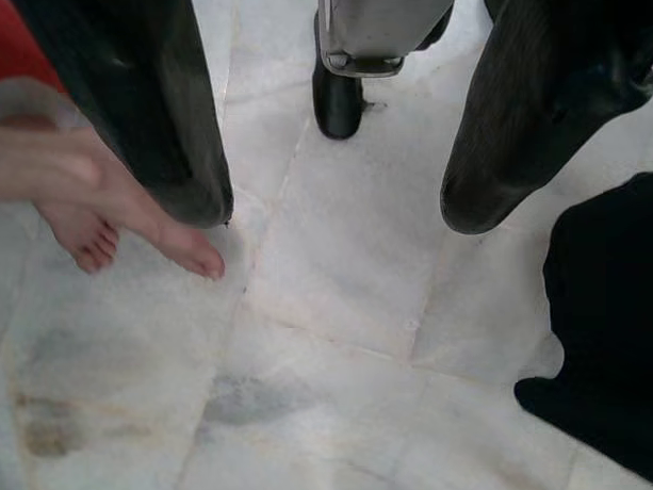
The spot at pixel (237, 262) lies at roughly 0.625 meters from the camera.
In the real scene, the spot at pixel (286, 311) and the spot at pixel (284, 297) are separated by 0.021 meters, point to point.
The distance from the camera to the spot at pixel (286, 311) is 0.634 meters.
The range from the camera to the spot at pixel (306, 181) is 0.621 meters.
The camera is separated from the spot at pixel (142, 409) by 0.626 meters.
The distance from the camera to the spot at pixel (358, 478) comes out to 0.646 meters.
